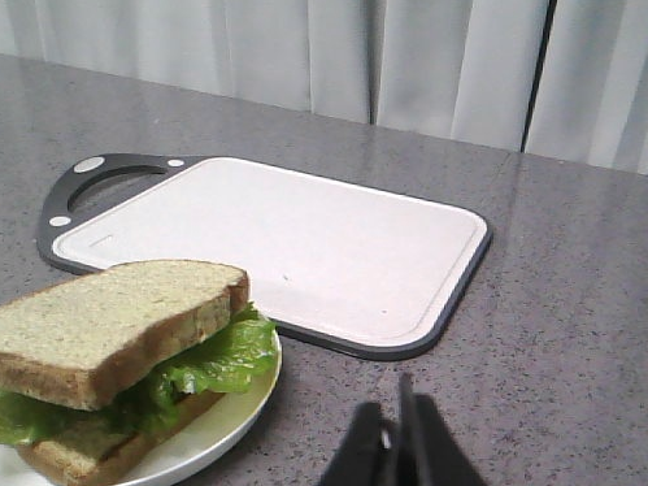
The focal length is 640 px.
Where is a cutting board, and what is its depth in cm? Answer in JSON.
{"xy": [360, 269], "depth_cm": 49.8}
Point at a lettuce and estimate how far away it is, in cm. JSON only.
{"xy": [225, 363], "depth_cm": 33.4}
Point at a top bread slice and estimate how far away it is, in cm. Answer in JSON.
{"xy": [72, 343], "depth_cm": 29.1}
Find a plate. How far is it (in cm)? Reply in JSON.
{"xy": [3, 476], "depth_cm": 30.8}
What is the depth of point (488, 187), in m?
0.674
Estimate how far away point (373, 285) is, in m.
0.480
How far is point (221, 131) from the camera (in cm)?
75.3
